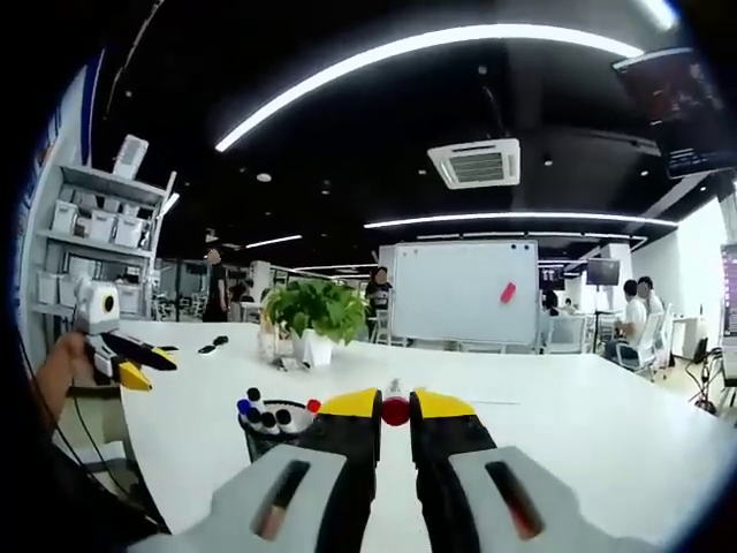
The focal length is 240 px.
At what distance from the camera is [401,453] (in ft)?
0.961

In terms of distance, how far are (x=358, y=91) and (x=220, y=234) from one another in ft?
16.008

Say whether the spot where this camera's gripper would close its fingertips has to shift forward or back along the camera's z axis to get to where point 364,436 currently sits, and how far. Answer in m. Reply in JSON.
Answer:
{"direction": "back", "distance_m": 0.062}

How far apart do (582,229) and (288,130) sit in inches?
230.05

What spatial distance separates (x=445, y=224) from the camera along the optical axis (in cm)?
465.5

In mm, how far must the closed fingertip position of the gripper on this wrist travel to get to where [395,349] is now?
1109

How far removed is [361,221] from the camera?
4605 millimetres

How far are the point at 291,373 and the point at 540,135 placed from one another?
2873 mm

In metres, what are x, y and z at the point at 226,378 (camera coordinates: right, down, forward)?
(-0.424, 0.257, 0.505)

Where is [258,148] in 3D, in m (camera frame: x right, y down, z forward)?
(-1.564, -1.638, 2.350)

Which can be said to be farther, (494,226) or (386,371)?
(494,226)

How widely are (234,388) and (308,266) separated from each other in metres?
5.188

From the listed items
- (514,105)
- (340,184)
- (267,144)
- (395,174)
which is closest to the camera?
(514,105)

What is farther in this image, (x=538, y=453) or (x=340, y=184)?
(x=340, y=184)

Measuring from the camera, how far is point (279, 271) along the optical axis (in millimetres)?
5375

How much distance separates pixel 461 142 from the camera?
2089 millimetres

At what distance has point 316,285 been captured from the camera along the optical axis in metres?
0.786

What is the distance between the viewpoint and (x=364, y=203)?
386.6 cm

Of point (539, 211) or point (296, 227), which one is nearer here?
point (539, 211)

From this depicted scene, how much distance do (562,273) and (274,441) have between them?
360.5 centimetres

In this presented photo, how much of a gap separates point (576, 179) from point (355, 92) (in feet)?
9.793

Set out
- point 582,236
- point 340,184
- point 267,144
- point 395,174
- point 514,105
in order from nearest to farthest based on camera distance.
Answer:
point 514,105 < point 267,144 < point 395,174 < point 340,184 < point 582,236

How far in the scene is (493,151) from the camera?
2.017 metres

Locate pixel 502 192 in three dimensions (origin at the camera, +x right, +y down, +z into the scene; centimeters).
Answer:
(173.7, -132.1, 316.1)

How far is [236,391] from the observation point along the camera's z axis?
0.443 metres

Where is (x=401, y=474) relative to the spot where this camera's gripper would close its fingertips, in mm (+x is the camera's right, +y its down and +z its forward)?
(8, 193, 113)

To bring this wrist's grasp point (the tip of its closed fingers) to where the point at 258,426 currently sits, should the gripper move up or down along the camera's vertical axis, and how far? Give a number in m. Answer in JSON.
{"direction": "down", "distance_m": 0.074}
